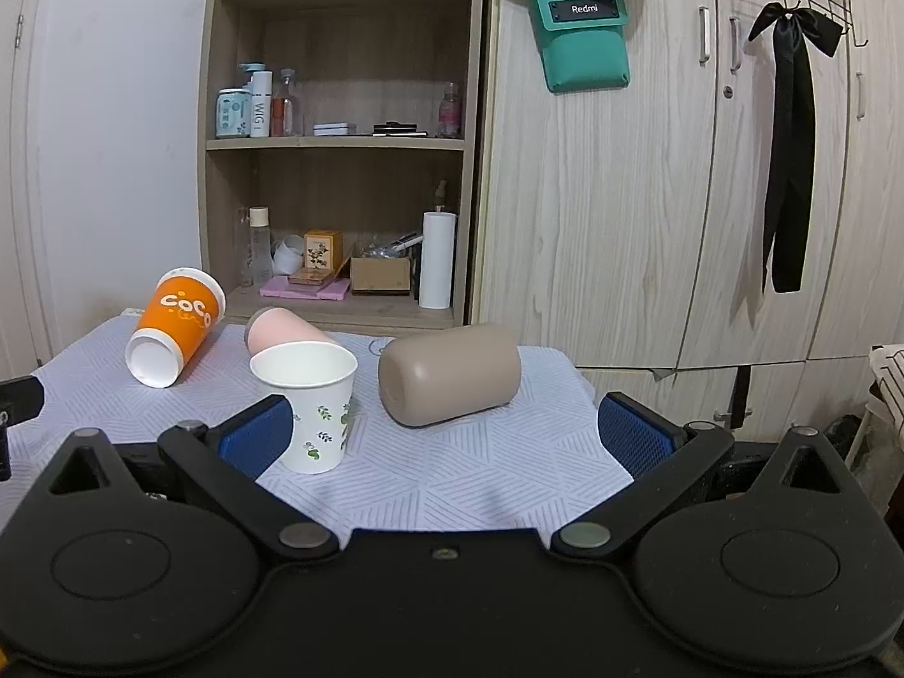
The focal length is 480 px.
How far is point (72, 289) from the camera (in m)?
1.15
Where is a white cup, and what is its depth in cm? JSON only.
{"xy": [302, 368], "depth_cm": 32.7}
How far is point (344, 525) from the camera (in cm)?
26.3
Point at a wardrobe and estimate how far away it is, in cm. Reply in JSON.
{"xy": [617, 238], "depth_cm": 70.7}
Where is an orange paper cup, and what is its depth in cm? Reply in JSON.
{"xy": [185, 307], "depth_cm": 42.3}
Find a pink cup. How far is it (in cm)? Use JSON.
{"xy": [274, 325], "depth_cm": 41.6}
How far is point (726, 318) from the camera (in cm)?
75.0
